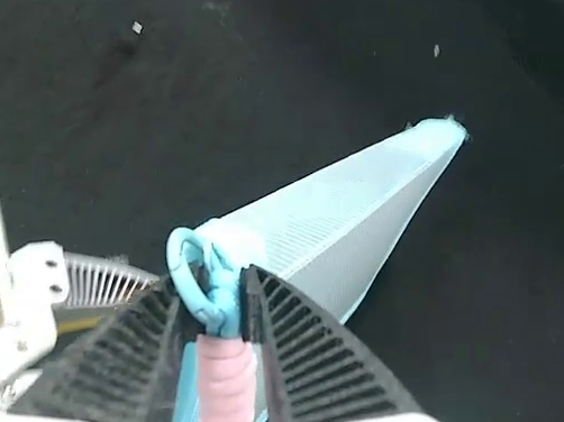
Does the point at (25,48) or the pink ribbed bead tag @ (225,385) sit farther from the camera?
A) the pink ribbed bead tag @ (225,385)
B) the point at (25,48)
B
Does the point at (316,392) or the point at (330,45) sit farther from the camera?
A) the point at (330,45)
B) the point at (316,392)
A
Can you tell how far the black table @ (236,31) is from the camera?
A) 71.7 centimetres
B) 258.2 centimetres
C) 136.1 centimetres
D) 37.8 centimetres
D
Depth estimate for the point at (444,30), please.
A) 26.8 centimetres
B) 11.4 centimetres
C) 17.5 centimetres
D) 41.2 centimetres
D
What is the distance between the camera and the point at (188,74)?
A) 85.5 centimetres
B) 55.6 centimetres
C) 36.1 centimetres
C
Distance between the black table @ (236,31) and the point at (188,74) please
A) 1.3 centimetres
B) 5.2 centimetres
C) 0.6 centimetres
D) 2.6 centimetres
B
